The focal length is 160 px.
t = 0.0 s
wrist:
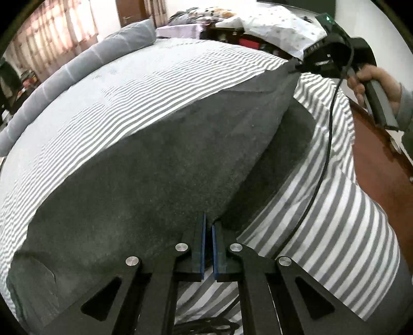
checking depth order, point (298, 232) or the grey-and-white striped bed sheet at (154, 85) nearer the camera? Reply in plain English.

Depth-wise, of point (298, 232) and the grey-and-white striped bed sheet at (154, 85), the nearer is point (298, 232).

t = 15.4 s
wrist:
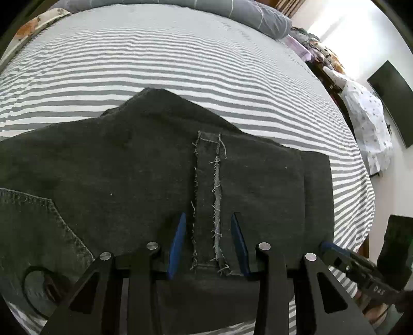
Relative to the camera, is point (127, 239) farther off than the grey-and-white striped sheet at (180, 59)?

Nope.

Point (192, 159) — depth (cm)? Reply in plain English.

From the look of it, point (192, 159) is 14.8 centimetres from the camera.

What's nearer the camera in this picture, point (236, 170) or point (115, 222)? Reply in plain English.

In the depth comparison of point (236, 170) and point (115, 222), the closer one is point (115, 222).

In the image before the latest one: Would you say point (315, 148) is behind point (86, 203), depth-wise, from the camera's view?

Yep.

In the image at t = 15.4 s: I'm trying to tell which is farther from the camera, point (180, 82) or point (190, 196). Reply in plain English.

Between point (180, 82) and point (190, 196), the greater distance from the camera belongs to point (180, 82).

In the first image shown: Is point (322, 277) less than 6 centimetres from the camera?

Nope.

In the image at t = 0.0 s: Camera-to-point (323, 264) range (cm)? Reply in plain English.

From the look of it, point (323, 264) is 11.5 centimetres from the camera.

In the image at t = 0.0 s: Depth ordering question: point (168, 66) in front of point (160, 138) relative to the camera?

Nope.

